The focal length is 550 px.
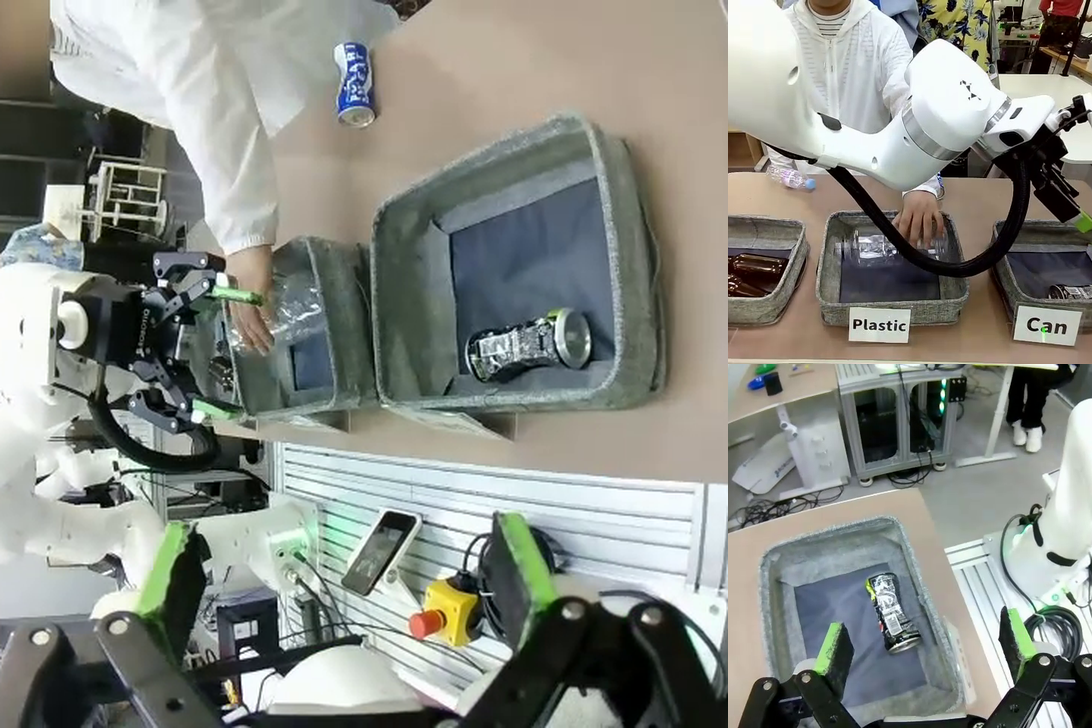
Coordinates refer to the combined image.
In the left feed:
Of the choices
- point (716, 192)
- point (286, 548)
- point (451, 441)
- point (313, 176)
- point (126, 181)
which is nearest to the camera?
point (716, 192)

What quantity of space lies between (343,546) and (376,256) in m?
0.651

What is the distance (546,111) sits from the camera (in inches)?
19.05

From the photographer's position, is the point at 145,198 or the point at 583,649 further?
the point at 145,198

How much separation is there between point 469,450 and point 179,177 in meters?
4.957

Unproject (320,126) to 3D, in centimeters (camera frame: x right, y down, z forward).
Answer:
(-6.9, -39.9, 85.4)

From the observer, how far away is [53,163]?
5.179 meters

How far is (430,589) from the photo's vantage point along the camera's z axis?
73.4 centimetres

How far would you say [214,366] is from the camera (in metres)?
1.108

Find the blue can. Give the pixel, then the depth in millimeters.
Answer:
(354,84), 707 millimeters

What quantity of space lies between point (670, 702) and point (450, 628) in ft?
2.262

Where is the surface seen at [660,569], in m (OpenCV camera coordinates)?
(0.323, 0.219, 0.500)

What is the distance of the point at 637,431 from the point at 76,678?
0.434m

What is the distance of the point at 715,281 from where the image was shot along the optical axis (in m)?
0.355

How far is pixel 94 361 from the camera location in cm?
44.3

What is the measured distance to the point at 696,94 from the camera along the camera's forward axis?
350 mm

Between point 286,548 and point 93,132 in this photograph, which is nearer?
point 286,548

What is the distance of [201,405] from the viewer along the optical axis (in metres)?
0.426
